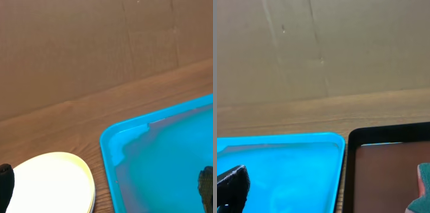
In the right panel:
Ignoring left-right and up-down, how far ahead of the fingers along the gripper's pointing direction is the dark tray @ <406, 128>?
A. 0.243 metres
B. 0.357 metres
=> A
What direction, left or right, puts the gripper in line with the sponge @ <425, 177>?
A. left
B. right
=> B
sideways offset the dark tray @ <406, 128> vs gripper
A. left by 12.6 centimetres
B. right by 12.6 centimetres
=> B
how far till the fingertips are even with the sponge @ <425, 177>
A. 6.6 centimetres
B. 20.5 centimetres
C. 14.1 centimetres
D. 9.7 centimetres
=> C
